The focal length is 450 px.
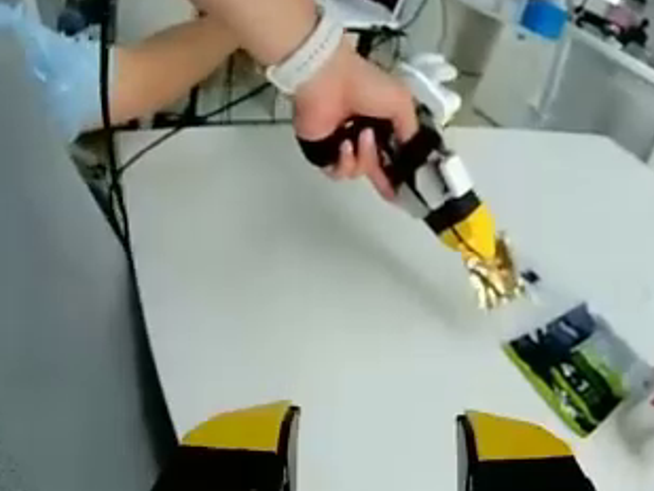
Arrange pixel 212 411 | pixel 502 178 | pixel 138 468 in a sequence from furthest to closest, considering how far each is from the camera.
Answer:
pixel 502 178 → pixel 212 411 → pixel 138 468

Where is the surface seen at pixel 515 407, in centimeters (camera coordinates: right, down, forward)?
(14.7, 13.4, 32.1)

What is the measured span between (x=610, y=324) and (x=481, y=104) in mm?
2866

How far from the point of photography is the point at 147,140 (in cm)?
49.8

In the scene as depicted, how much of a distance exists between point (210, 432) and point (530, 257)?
1.556 feet

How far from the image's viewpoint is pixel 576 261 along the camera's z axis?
19.86 inches

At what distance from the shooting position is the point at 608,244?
21.94 inches

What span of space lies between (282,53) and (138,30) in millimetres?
1587

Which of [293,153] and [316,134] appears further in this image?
[293,153]

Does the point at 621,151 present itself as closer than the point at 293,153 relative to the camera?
No

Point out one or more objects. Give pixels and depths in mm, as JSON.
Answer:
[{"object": "white table", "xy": [301, 291], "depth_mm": 377}, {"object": "green packet", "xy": [572, 365], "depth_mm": 358}]

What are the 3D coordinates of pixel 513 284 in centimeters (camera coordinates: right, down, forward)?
(16.3, 3.7, 37.0)

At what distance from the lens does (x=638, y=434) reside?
0.288 metres

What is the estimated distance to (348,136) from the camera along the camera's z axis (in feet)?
1.129

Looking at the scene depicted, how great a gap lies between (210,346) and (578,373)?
316mm

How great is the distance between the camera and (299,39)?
0.919 ft

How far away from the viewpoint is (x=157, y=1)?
4.749 feet

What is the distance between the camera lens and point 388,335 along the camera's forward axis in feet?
1.180
